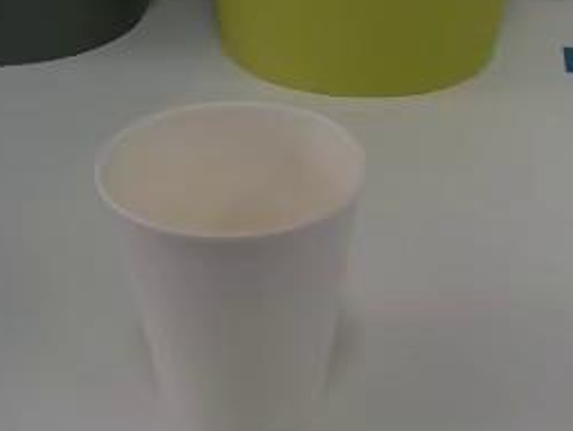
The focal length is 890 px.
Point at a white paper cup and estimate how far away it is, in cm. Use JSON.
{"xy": [237, 251], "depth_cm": 20.9}
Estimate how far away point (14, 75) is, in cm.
46.5
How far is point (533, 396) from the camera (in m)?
0.29
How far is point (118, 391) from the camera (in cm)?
28.5
